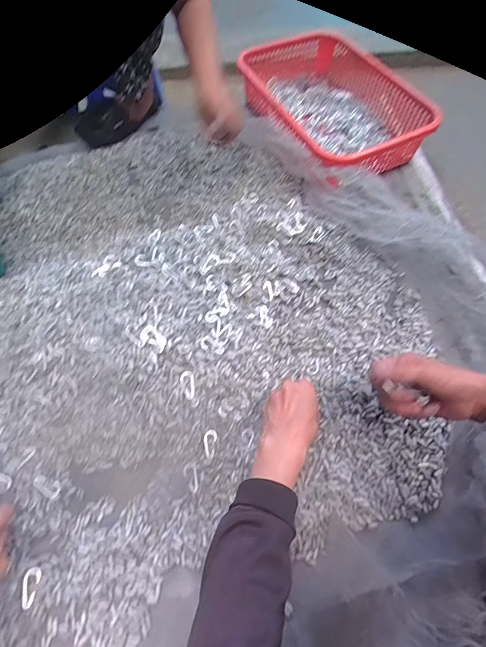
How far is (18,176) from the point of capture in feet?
2.425

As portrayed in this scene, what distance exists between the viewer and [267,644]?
25.3 cm

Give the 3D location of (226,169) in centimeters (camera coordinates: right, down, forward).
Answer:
(-3.8, -34.8, 80.1)

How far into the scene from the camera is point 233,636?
24.5 cm

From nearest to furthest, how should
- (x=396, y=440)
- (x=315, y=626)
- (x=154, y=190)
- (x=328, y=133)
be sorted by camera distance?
1. (x=315, y=626)
2. (x=396, y=440)
3. (x=154, y=190)
4. (x=328, y=133)

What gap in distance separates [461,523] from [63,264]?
2.307 ft

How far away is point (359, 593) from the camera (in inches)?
16.32

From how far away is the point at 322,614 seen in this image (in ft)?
1.366

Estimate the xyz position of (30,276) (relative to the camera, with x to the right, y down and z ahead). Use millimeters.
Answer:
(-368, -81, 615)

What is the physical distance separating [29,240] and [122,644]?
66.7 cm

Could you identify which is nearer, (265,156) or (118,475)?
(118,475)

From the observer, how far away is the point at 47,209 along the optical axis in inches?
27.88

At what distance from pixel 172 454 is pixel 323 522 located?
0.728 ft

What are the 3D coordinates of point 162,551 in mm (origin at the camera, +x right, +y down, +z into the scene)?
(-103, 292, 456)

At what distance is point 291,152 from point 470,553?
0.753 m

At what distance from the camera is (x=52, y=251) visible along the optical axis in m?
0.699

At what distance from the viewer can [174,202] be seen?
76.9 cm

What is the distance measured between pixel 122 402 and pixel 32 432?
137 millimetres

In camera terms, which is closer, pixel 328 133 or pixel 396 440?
pixel 396 440

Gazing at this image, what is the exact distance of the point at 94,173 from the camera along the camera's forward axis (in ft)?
2.597

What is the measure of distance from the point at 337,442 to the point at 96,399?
345 millimetres

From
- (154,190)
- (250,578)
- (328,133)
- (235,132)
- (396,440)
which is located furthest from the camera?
(328,133)

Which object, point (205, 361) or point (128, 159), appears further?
point (128, 159)
